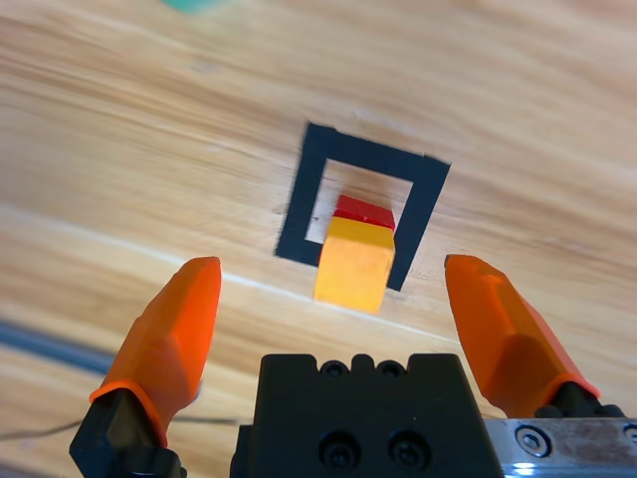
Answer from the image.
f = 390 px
please estimate depth for the surface at <458, 427>
(in cm) Return JSON.
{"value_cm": 6.8}
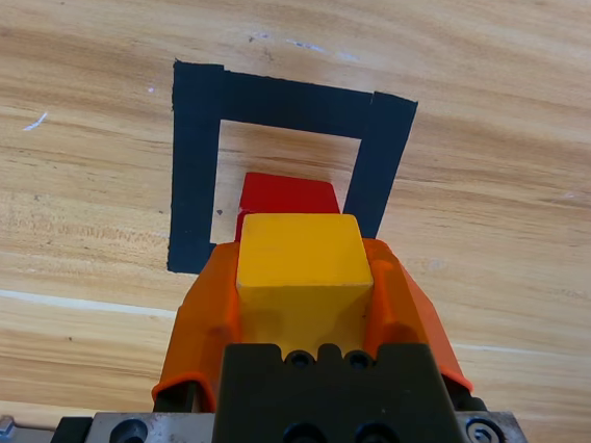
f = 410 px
please estimate depth for the surface at <458, 70>
(in cm) Return JSON.
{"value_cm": 17.1}
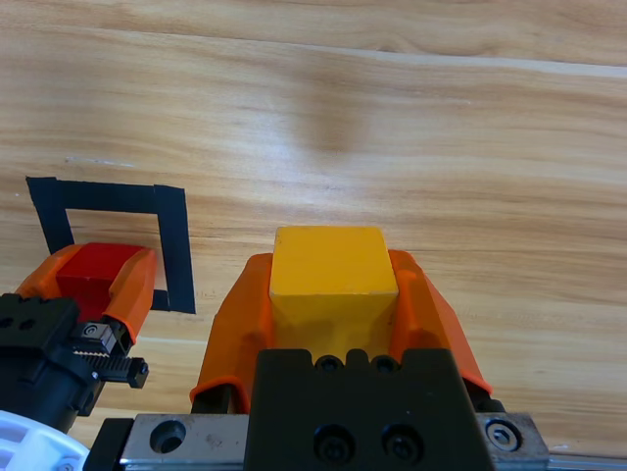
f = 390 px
please estimate depth for the surface at <67, 68>
(in cm) Return JSON.
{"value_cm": 21.2}
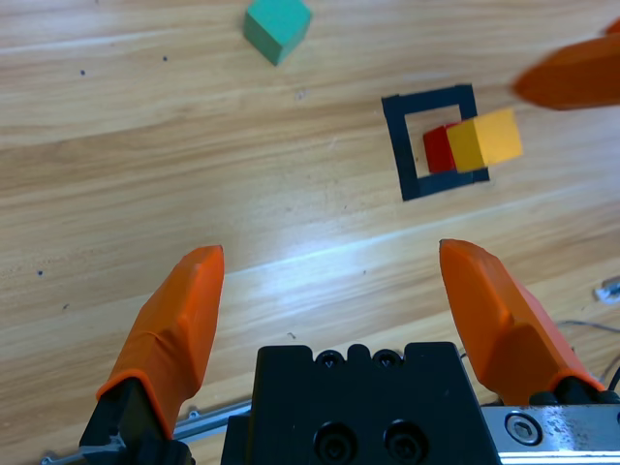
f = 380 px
please estimate depth for the surface at <367, 174>
(in cm) Return JSON.
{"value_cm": 36.7}
